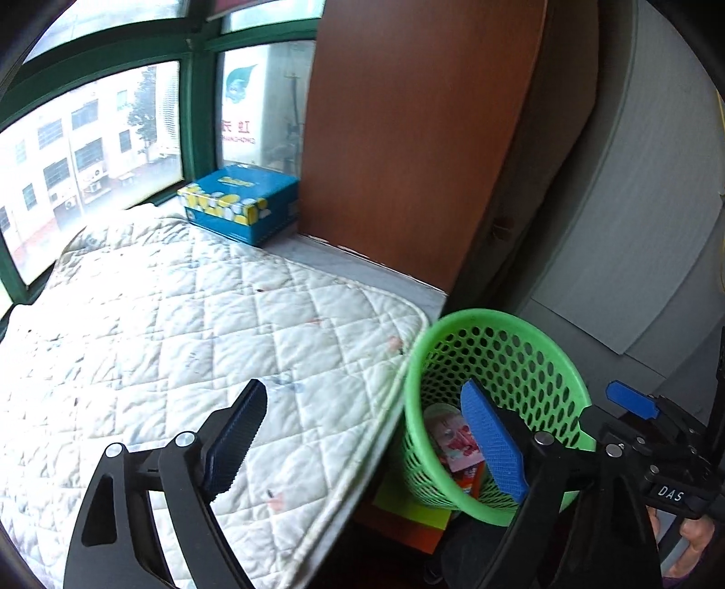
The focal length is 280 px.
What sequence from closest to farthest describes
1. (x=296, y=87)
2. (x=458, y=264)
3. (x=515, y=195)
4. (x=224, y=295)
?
(x=224, y=295)
(x=458, y=264)
(x=515, y=195)
(x=296, y=87)

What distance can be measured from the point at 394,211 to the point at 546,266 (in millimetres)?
407

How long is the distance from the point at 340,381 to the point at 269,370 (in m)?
0.082

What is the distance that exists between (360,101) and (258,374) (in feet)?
1.231

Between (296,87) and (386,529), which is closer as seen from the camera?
(386,529)

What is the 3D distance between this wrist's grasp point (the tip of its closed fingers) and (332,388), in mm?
177

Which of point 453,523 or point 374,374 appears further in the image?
point 453,523

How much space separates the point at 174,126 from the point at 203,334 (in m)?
0.639

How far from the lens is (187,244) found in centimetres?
44.0

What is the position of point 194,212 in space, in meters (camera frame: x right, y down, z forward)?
(-0.338, -0.194, 0.466)

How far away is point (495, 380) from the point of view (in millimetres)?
402

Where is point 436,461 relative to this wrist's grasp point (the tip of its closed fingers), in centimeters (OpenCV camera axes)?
(6.2, 9.3, 7.1)

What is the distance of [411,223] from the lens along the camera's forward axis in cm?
39.7

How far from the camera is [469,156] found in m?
0.296

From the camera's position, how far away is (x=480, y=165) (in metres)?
0.297

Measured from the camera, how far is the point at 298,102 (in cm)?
80.3

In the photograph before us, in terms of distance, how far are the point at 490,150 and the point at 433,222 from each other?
0.443 feet

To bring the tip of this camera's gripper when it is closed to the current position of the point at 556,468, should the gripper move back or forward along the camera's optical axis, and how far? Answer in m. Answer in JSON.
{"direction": "back", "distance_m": 0.077}

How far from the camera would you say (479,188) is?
317 mm

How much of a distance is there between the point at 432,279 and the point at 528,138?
0.417 m

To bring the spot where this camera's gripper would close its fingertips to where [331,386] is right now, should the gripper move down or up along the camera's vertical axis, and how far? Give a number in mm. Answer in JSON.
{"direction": "down", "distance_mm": 52}

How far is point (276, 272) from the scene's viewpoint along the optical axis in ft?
1.362

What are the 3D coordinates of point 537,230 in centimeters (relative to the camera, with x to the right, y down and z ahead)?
(45.2, -20.1, 59.6)

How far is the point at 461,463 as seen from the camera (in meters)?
0.334

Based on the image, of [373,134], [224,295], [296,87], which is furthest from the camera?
[296,87]

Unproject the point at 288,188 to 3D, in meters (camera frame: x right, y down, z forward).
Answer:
(-0.136, -0.221, 0.469)

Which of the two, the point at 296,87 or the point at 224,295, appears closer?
the point at 224,295
